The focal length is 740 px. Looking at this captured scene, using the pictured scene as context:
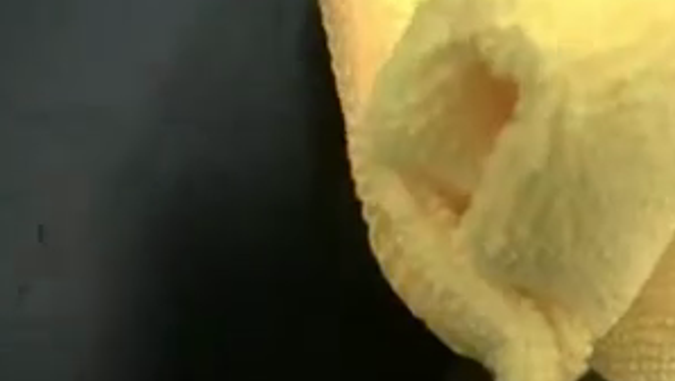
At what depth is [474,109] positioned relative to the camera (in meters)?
0.094

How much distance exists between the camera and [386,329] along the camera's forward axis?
108 millimetres

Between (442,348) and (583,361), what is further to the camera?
(442,348)

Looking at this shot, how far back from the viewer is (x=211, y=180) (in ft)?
0.342

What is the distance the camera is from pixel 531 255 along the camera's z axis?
89mm

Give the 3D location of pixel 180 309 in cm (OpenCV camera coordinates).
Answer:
(-2.1, 1.6, 10.3)

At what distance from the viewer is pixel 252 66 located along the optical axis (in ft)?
0.349

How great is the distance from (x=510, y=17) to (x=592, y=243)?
0.029 meters

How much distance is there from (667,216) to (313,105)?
0.168 ft

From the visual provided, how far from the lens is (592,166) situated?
8.6cm

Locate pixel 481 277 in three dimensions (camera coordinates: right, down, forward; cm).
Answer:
(1.8, 1.1, 9.1)

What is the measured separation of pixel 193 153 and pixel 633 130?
58 mm

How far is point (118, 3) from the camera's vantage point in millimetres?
105

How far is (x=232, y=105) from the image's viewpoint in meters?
0.105

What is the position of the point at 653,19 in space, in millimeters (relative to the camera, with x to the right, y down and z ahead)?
(40, -22, 89)

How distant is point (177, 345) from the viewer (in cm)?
10.2

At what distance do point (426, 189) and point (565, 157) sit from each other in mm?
19
